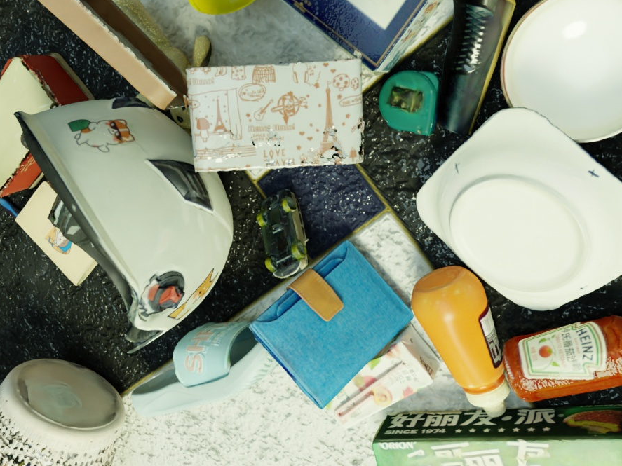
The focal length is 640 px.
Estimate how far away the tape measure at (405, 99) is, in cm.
57.4
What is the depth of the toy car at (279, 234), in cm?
63.6
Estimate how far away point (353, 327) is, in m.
0.594
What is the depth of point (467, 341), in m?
0.563
